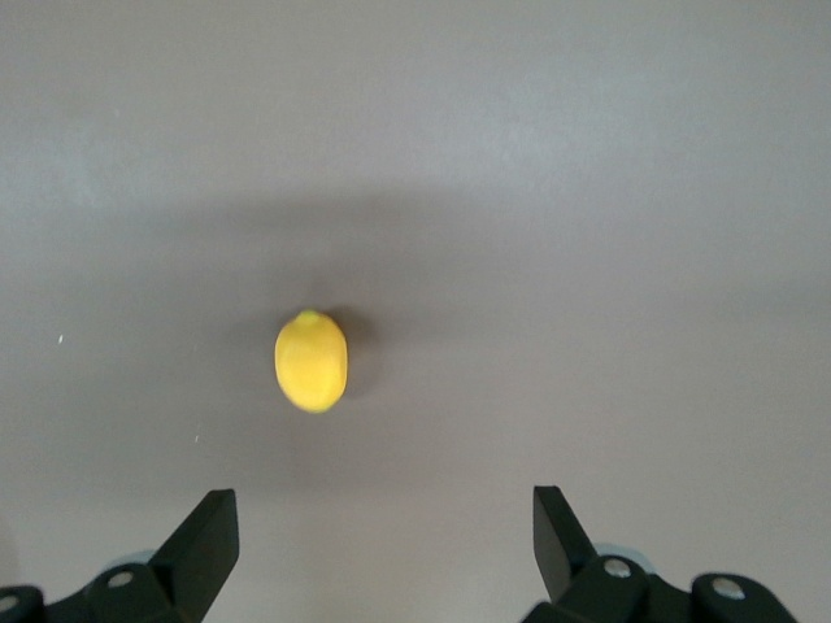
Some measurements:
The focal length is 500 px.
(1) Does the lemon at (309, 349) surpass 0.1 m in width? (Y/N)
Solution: N
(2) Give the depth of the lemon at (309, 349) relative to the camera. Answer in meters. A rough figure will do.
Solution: Depth: 0.42 m.
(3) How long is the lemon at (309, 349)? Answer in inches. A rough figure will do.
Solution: Roughly 4 in.
